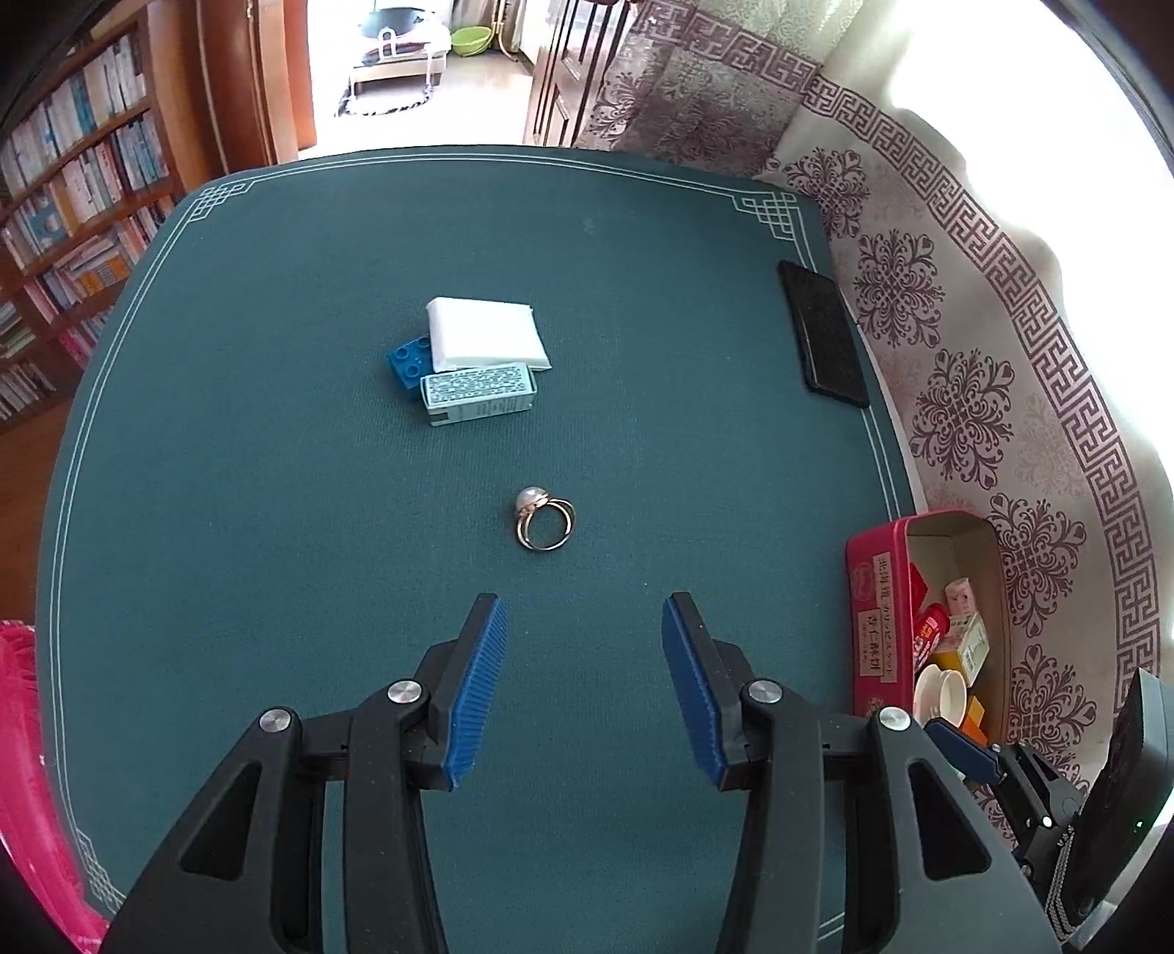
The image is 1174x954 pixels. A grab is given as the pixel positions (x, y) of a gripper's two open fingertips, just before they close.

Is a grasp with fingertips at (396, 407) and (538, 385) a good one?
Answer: Yes

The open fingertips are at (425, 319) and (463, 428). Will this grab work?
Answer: Yes

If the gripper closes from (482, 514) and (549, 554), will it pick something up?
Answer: No

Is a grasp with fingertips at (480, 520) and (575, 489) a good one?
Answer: Yes

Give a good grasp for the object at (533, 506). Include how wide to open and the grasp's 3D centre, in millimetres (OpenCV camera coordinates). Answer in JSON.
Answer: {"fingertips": [[505, 495], [555, 520]], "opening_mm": 32, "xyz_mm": [-28, 10, 255]}

